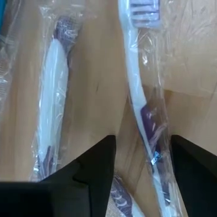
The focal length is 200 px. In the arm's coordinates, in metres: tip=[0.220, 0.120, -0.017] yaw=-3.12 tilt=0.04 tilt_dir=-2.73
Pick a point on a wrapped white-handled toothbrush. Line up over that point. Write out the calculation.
Wrapped white-handled toothbrush: pixel (55, 84)
Going straight down, the gripper lands at: (142, 142)
Error right in the image ≈ -0.043 m
Error up in the image ≈ 0.035 m
Image right, in the arm's axes = (cos(yaw), sin(yaw)) = (cos(-3.12), sin(-3.12)) = (-1.000, -0.022)
Image up, in the arm's axes = (-sin(yaw), cos(yaw)) = (0.022, -1.000)
Move = error right * image right + error up * image up = -0.043 * (-1.000, -0.022) + 0.035 * (0.022, -1.000) = (0.044, -0.034) m
Target = tip + move = (0.220, 0.120) + (0.044, -0.034) = (0.264, 0.086) m
Distance to move = sqrt(0.044^2 + (-0.034)^2) = 0.056 m
Lined up before the move (within 0.02 m)? 0.056 >= 0.02, so no
